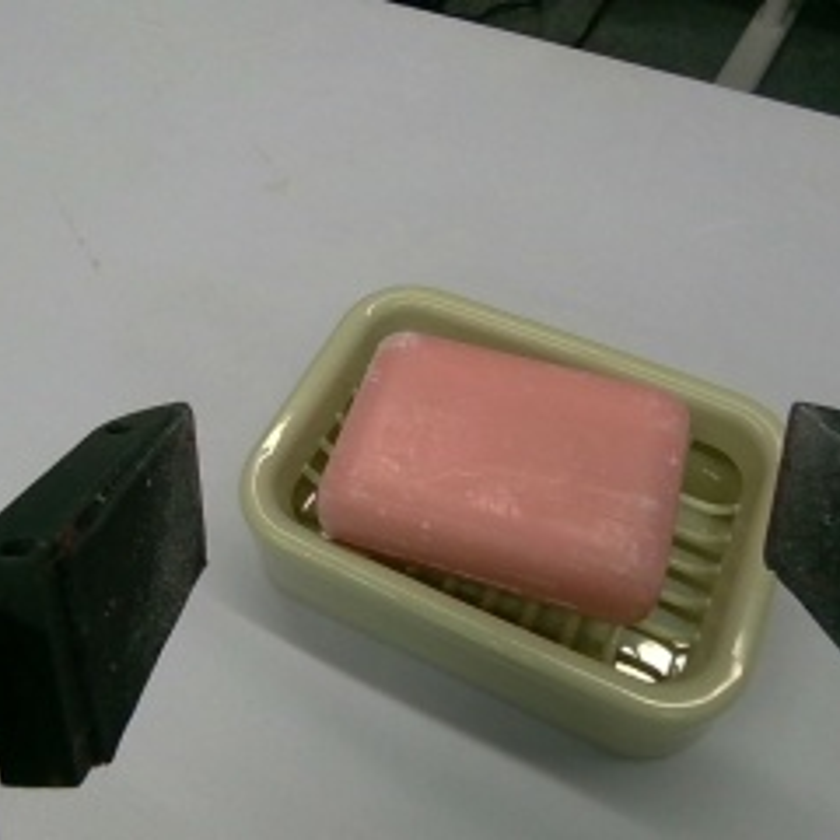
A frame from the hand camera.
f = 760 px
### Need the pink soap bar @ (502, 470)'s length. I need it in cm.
roughly 7.4 cm

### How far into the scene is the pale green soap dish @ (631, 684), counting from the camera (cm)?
roughly 15.4 cm

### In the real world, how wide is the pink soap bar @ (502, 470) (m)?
roughly 0.052 m

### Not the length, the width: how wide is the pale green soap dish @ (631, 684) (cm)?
roughly 12.1 cm

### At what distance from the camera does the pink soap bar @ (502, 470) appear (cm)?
roughly 16.5 cm

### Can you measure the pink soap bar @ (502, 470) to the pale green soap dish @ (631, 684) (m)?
roughly 0.051 m

